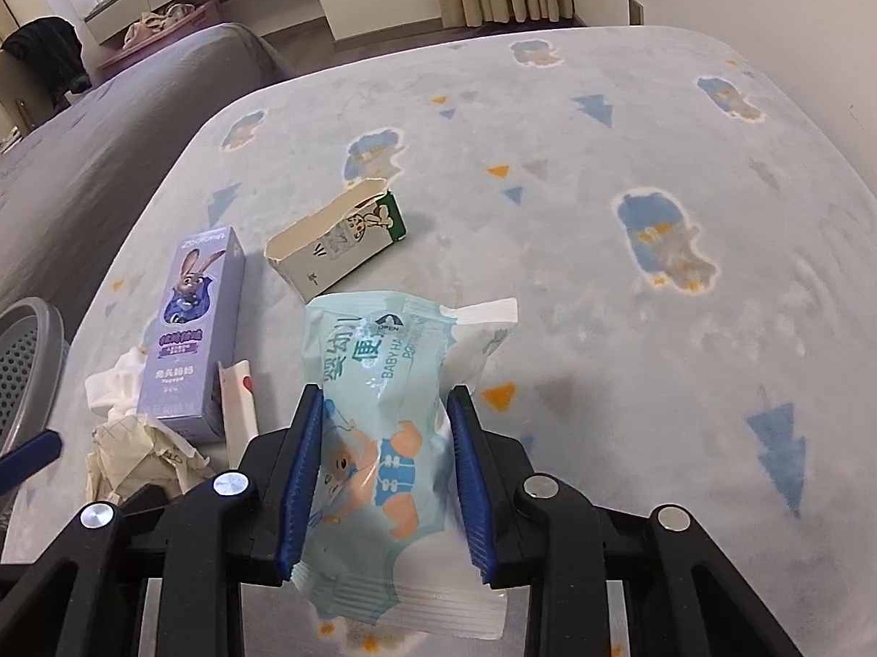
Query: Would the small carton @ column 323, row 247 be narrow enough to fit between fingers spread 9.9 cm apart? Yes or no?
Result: yes
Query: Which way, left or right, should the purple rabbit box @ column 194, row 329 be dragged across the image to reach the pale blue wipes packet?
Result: right
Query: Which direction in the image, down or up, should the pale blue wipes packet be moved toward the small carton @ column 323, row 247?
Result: up
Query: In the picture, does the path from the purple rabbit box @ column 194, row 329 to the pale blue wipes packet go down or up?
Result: down
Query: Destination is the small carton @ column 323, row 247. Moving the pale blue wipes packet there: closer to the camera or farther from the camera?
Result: farther
